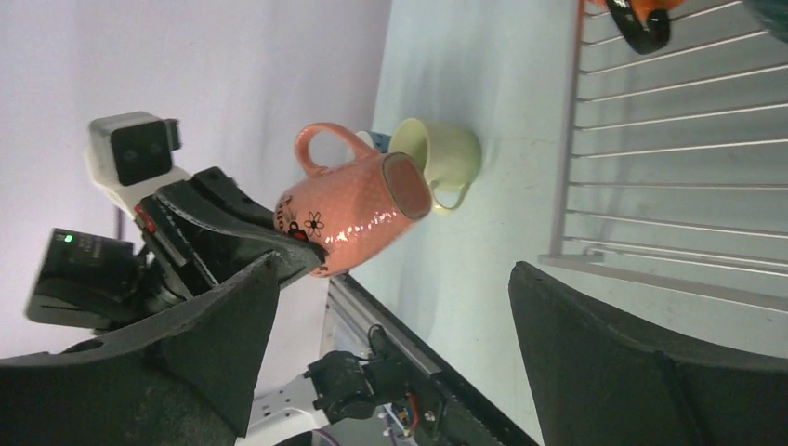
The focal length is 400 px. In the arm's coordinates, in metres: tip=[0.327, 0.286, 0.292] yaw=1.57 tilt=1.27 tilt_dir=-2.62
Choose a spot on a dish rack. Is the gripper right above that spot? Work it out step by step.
Dish rack: at (671, 214)
Where the gripper would land: (710, 262)
Offset right in the image ≈ -0.024 m
Offset up in the image ≈ 0.039 m
Image right, in the arm's axes = (cos(yaw), sin(yaw)) = (cos(1.57), sin(1.57)) = (0.001, 1.000)
Image up, in the arm's axes = (-sin(yaw), cos(yaw)) = (-1.000, 0.001)
Move = offset right · image right + offset up · image up = -0.024 · (0.001, 1.000) + 0.039 · (-1.000, 0.001) = (-0.039, -0.024) m
Goal = tip + move = (0.327, 0.286) + (-0.039, -0.024) = (0.288, 0.262) m
Distance to move = √((-0.039)² + (-0.024)²) = 0.046 m
Lined up (within 0.02 m)? 0.046 ≥ 0.02, so no
